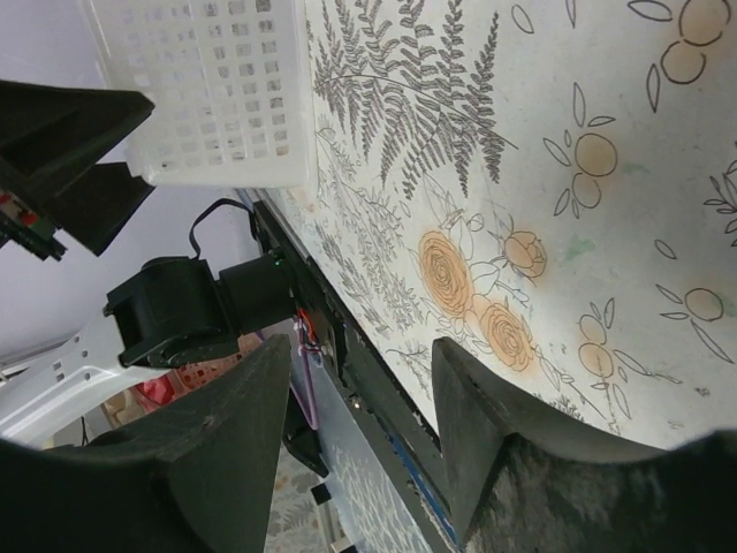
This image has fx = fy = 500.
Left or right of the claw is the container at <204, 92>? Left
Does the TCP fall short of the container at <204, 92> after 9 cm along its heading? Answer yes or no. Yes
